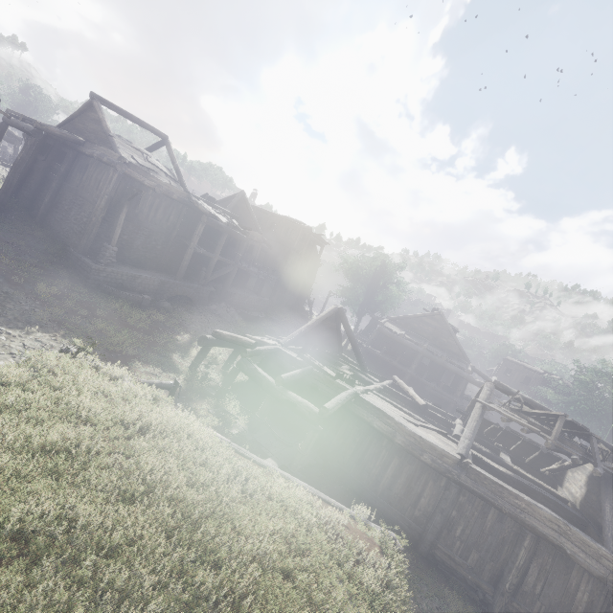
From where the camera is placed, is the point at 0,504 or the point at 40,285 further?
the point at 40,285

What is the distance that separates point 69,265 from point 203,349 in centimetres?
960

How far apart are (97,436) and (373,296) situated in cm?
3932

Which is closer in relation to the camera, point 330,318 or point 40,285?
point 40,285

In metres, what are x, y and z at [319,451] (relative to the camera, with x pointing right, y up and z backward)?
(0.56, -6.28, -13.27)

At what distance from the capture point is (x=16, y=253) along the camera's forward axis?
1520cm

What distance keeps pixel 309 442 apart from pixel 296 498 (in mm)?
6151

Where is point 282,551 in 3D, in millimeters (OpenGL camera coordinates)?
(-339, -3400, -4258)

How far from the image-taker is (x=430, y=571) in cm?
1009

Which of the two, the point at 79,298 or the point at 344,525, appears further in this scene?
the point at 79,298

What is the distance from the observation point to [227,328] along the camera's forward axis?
73.9 feet

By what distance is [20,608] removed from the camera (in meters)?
2.59

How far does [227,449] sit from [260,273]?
23026mm

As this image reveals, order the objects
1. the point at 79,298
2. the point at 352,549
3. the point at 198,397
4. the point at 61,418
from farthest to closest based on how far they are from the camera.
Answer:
the point at 79,298
the point at 198,397
the point at 352,549
the point at 61,418

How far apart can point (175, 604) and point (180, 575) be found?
32cm

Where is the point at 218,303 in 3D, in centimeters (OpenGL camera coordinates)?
(-704, 27, -2462)

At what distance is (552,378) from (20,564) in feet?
117

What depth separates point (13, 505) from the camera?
3.24 m

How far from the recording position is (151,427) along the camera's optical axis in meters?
5.28

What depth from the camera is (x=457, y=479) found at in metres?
11.0

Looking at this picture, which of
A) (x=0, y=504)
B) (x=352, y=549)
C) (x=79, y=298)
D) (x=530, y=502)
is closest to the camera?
(x=0, y=504)

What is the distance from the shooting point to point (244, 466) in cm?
539

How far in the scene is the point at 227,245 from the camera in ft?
87.9
